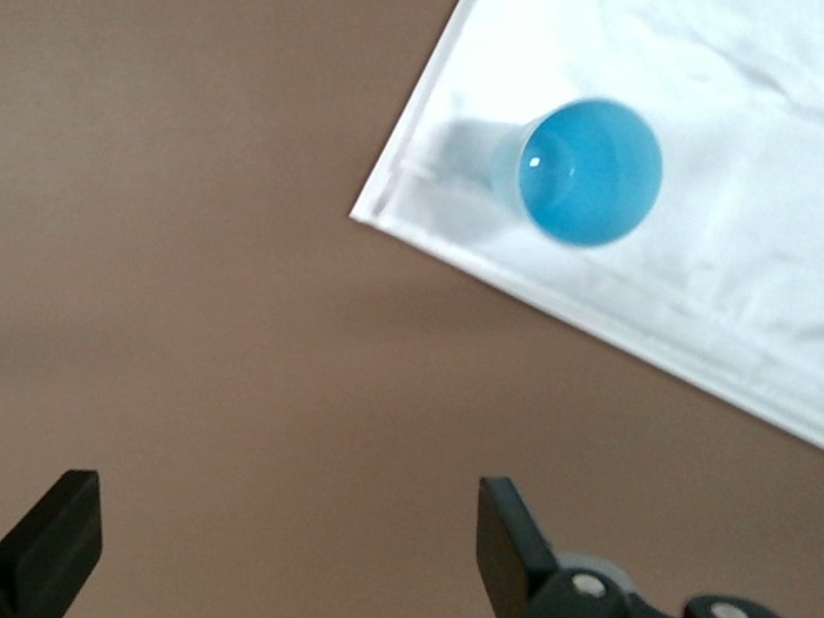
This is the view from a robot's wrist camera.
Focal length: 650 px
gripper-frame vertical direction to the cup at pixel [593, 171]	Up.
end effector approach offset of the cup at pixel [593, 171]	22.7 cm.
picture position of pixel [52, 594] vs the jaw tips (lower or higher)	Lower.
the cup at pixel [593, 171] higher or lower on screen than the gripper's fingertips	Higher.
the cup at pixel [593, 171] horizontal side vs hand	Right.
